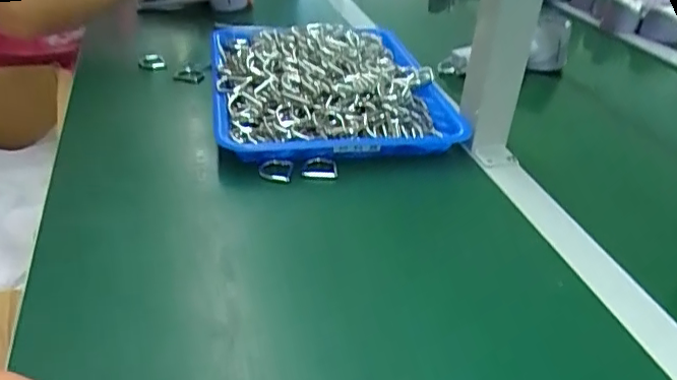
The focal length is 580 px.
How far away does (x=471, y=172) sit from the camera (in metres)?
0.551

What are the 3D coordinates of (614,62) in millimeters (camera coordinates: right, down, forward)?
(462, -214, 972)

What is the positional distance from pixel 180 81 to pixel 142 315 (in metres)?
0.355

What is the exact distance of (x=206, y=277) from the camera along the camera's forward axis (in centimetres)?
43.8

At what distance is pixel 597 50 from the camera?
98.3 cm

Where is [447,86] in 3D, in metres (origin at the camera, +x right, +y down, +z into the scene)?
(0.151, -0.142, 0.801)

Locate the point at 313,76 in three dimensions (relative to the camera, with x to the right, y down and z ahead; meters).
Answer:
(-0.025, -0.113, 0.578)

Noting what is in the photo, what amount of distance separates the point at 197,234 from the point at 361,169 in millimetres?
162

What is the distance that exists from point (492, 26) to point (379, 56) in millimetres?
178

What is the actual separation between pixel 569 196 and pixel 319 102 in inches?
18.70

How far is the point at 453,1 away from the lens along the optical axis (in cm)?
113.5

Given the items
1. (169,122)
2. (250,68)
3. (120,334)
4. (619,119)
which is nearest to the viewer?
(120,334)

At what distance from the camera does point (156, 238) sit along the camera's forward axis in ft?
1.480

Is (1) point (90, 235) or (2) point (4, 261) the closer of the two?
(1) point (90, 235)

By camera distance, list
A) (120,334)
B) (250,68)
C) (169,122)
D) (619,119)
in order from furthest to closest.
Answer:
(619,119) > (169,122) > (250,68) > (120,334)

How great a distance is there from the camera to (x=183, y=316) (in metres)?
0.420

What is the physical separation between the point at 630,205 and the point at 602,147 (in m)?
0.106

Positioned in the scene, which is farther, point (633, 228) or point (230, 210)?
point (633, 228)

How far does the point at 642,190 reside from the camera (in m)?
0.862

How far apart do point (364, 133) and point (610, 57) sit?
24.81 inches

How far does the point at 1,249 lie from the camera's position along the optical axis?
57.0 centimetres

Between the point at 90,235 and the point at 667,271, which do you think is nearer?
the point at 90,235

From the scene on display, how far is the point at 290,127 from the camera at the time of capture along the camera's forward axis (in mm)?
558
